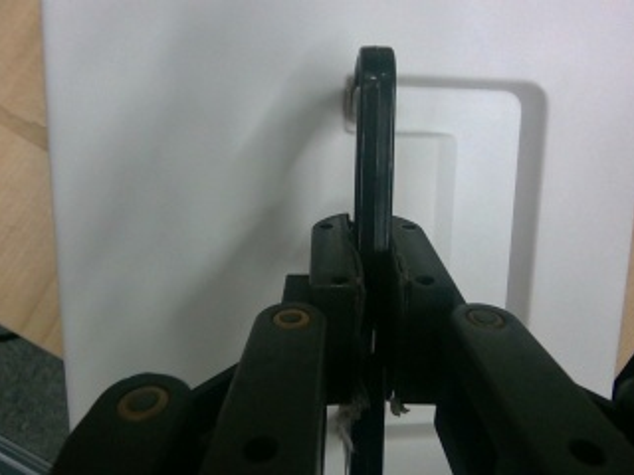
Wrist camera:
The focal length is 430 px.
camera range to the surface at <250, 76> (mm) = 175
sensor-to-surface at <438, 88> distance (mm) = 181
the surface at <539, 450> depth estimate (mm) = 48
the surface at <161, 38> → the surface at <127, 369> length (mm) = 139
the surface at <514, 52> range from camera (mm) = 180
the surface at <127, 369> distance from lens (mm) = 188
